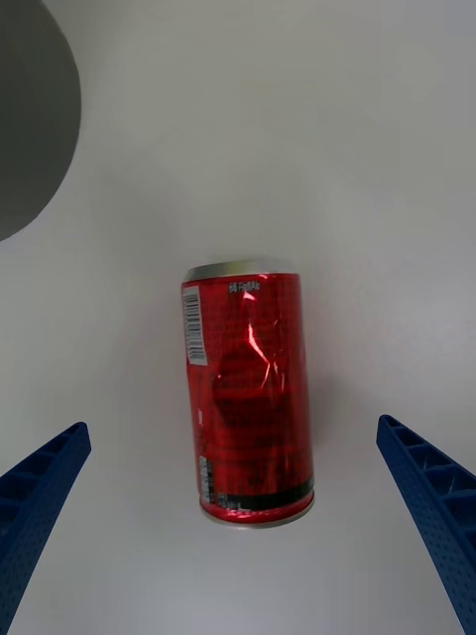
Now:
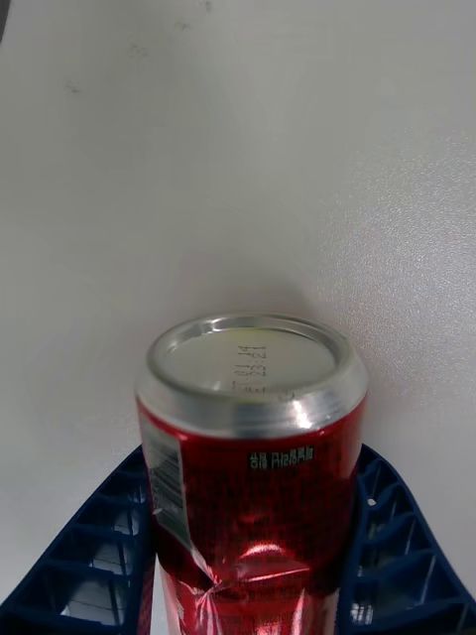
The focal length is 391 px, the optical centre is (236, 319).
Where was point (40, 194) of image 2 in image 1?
[82, 238]
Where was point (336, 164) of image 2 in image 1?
[244, 193]
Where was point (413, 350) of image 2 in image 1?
[311, 291]
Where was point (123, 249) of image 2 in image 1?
[131, 261]
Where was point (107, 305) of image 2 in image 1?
[123, 297]
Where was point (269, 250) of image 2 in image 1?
[215, 246]
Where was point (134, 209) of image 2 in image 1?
[136, 237]
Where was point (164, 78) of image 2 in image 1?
[147, 166]
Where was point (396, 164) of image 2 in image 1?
[276, 187]
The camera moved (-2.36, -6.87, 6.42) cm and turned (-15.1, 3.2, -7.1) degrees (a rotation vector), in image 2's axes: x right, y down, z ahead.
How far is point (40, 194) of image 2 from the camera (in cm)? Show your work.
Match in image 1: (82, 238)
Lens distortion: small
Corrected for the turn = (82, 238) rotated by (15.1, -3.2, 7.1) degrees = (58, 95)
Disparity in y = 95 − 194 = -99 px
Pixels from centre = 95 − 319 = -224 px
Depth = (focal length × move down − pixels from centre × move ahead) ÷ disparity = (391 × (-6.87) − (-224) × 6.42) ÷ (-99) = (-2686.17 − (-1438.08)) ÷ (-99) = -1248.09 ÷ (-99) = 12.6 cm
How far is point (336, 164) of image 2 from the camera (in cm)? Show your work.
Match in image 1: (244, 193)
Lens distortion: small
Corrected for the turn = (244, 193) rotated by (15.1, -3.2, 7.1) degrees = (246, 67)
Disparity in y = 67 − 164 = -97 px
Pixels from centre = 67 − 319 = -252 px
Depth = (focal length × move down − pixels from centre × move ahead) ÷ disparity = (391 × (-6.87) − (-252) × 6.42) ÷ (-97) = (-2686.17 − (-1617.84)) ÷ (-97) = -1068.33 ÷ (-97) = 11.0 cm
